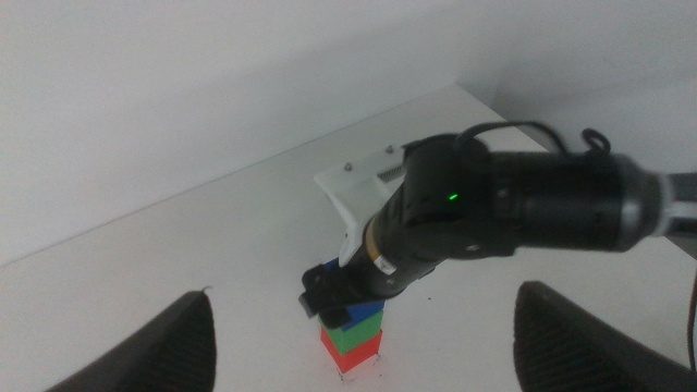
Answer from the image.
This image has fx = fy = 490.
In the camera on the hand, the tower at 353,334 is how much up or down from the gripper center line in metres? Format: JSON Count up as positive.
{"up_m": -0.246}
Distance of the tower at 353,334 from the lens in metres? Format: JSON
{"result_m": 0.503}
